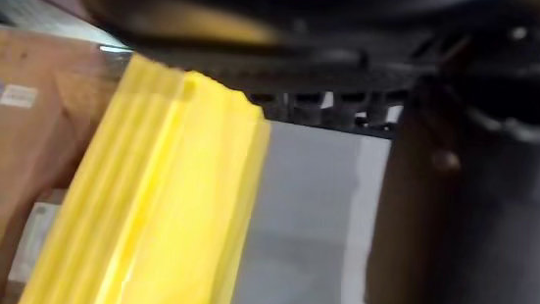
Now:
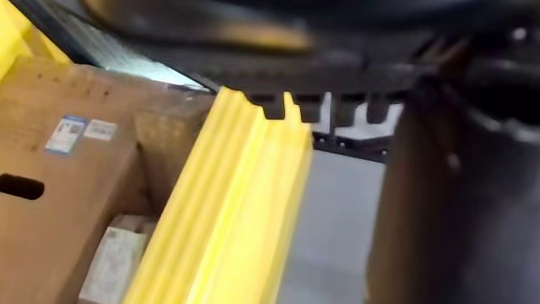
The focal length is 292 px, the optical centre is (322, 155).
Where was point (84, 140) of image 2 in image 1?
[1, 108]
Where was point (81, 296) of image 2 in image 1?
[11, 278]
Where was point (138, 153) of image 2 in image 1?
[65, 120]
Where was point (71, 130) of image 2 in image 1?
out of view
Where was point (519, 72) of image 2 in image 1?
on the gripper
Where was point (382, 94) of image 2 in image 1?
on the gripper
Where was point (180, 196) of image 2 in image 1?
[99, 151]
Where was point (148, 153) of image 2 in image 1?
[76, 120]
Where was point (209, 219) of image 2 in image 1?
[135, 174]
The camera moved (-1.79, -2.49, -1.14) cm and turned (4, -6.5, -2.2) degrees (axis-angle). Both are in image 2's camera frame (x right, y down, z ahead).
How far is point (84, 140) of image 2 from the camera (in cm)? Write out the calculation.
In image 1: (1, 108)
Lens distortion: too large to triangulate
Depth by eye ≈ 41.1 cm
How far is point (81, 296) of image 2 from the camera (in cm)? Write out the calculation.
In image 1: (11, 278)
Lens distortion: too large to triangulate
Depth by eye ≈ 33.7 cm
